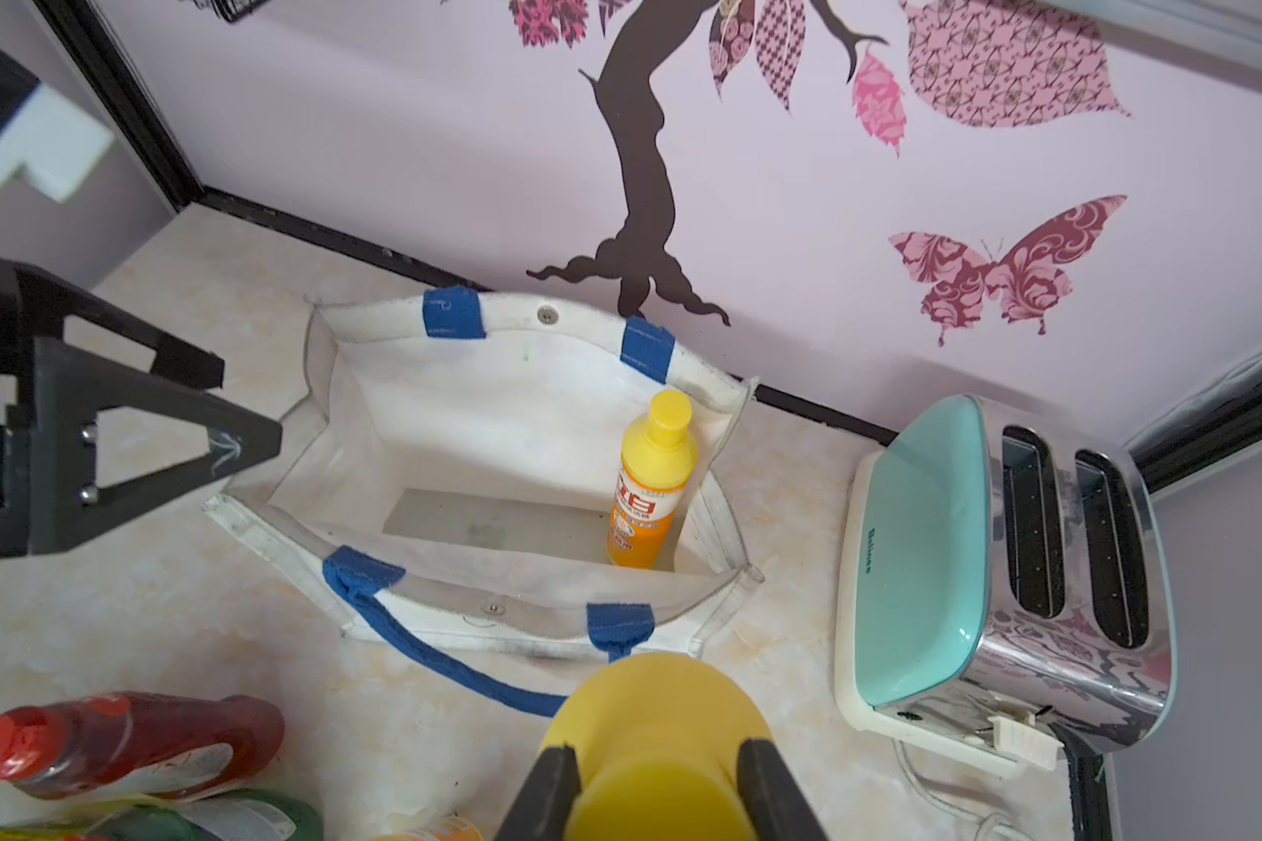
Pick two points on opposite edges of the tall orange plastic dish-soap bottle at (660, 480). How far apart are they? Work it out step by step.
True span ≈ 4.7 cm
Edges: (620, 474), (686, 484)
Apparent span = sqrt((686 - 620)^2 + (484 - 474)^2) = 67 px
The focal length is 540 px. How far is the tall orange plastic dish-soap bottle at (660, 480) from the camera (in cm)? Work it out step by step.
Distance from the camera = focal length * true span / apparent span = 540 * 4.7 / 67 = 37.9 cm
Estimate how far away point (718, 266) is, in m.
0.608
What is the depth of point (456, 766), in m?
0.447
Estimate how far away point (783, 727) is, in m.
0.498
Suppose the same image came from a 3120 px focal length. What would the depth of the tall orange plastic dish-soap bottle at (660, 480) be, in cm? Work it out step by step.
Distance from the camera = focal length * true span / apparent span = 3120 * 4.7 / 67 = 218.9 cm
